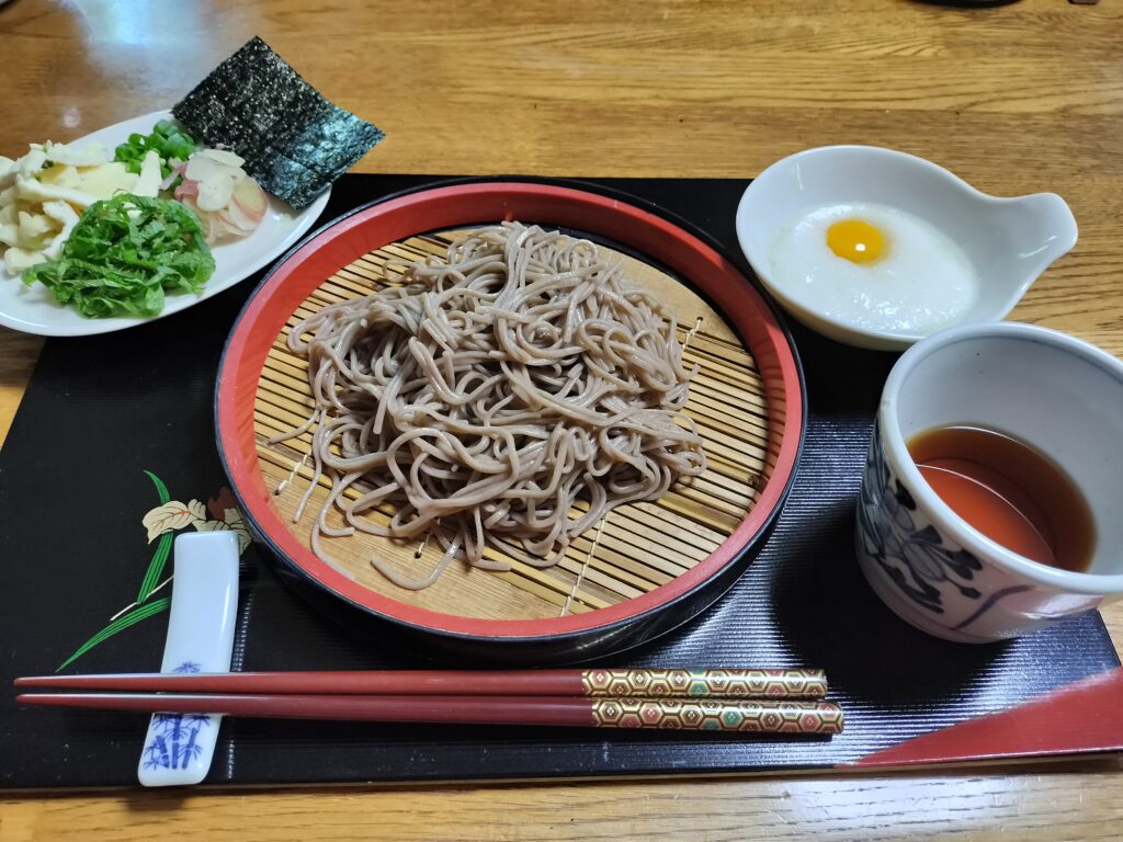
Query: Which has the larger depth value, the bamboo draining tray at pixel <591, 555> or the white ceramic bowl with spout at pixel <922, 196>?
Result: The white ceramic bowl with spout sits farther back.
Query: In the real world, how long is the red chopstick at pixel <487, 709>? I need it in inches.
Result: 8.7 in.
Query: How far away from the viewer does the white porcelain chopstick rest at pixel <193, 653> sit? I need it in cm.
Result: 25.8 cm from the camera.
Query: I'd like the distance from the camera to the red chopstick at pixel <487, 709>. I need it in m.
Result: About 0.248 m.
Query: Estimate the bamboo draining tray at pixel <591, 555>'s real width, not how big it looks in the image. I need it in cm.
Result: 15.9 cm wide.
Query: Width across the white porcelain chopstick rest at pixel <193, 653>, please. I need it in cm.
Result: 1.9 cm, roughly.
